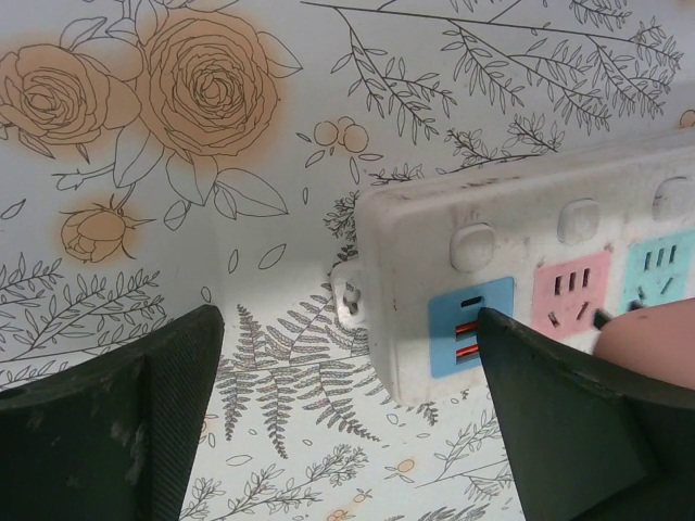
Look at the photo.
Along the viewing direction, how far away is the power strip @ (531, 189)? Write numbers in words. fourteen centimetres
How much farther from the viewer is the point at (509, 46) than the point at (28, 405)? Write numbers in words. nine centimetres
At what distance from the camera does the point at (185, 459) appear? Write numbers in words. twelve centimetres
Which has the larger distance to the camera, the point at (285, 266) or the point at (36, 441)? the point at (285, 266)
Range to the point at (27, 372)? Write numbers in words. fourteen centimetres
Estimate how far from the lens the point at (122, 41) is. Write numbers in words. twelve centimetres
